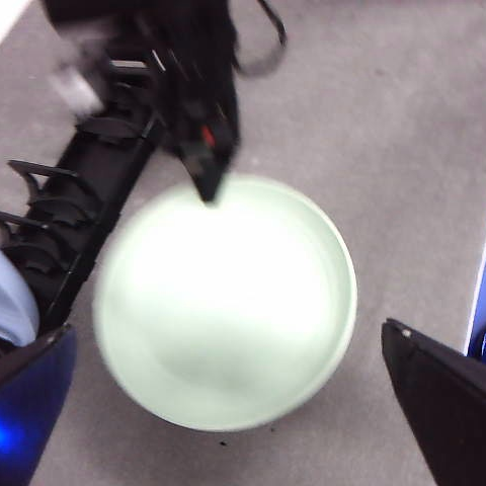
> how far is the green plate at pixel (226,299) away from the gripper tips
Approx. 0.220 m.
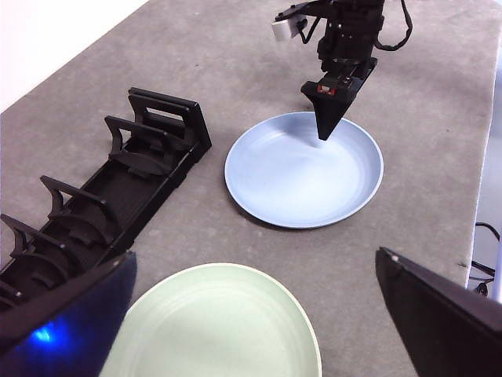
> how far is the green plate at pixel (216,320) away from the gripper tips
Approx. 0.253 m.
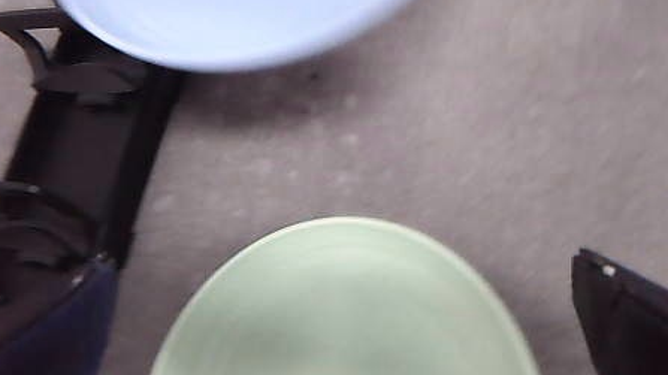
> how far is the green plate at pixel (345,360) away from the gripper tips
Approx. 0.219 m.
